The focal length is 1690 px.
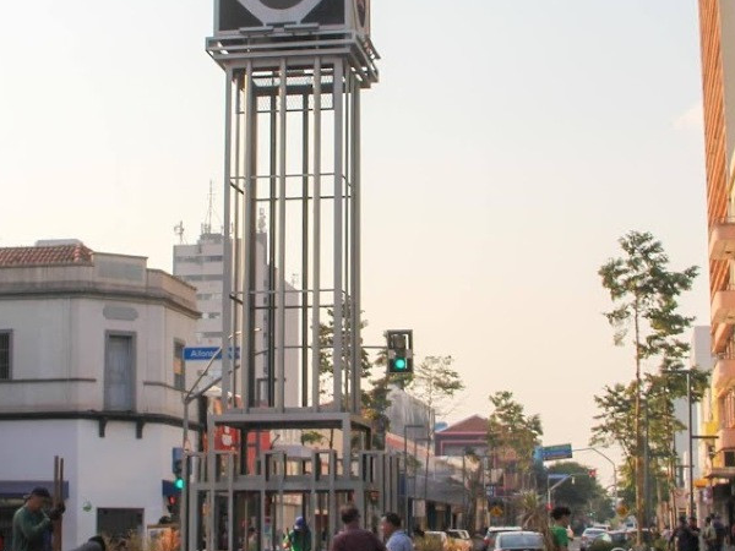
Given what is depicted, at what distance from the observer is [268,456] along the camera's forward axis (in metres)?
22.5

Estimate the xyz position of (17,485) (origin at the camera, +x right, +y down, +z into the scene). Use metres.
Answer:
(-10.28, 6.18, 49.62)

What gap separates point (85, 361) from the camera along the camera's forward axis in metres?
50.4

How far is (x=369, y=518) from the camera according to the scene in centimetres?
2147

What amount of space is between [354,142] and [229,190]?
6.27ft

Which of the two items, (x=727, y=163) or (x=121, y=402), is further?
(x=727, y=163)

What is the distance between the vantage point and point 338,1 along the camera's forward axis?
22.9 metres

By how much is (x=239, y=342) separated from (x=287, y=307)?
0.93 meters

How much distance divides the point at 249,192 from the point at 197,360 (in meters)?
25.5

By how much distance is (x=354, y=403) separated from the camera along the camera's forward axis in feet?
75.8

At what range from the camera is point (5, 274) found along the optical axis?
168 feet

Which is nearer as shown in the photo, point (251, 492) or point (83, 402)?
point (251, 492)

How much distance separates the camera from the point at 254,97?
2345 cm

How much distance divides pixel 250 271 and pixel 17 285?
29874mm

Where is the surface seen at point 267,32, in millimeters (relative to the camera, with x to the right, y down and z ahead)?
(-1355, -3301, 22872)

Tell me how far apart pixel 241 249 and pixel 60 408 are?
27.1 m

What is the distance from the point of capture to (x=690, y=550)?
4177cm

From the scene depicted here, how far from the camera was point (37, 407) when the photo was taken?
50.2m

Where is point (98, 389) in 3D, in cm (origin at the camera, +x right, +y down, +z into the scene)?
(-805, 343, 5056)

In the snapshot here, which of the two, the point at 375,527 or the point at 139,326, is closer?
the point at 375,527

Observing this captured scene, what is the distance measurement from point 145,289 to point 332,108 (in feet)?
95.0

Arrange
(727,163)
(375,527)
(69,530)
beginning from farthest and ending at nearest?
(727,163)
(69,530)
(375,527)

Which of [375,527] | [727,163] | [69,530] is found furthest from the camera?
[727,163]
